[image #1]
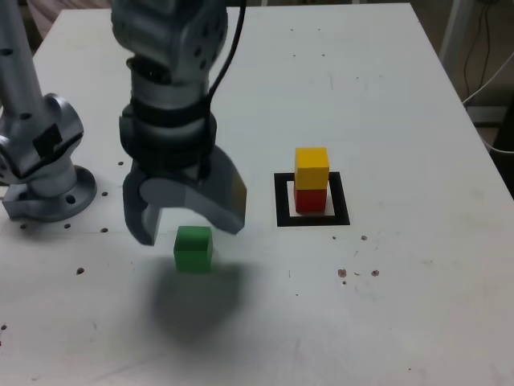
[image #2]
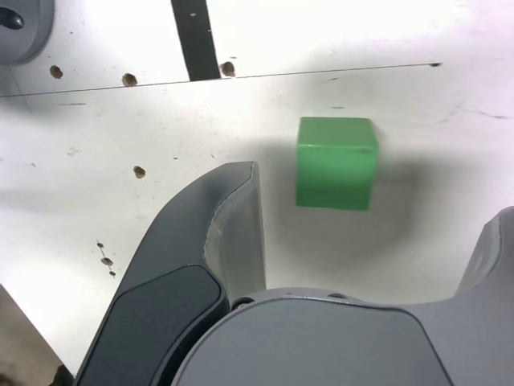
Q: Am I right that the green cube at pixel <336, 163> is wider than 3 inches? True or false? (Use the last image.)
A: False.
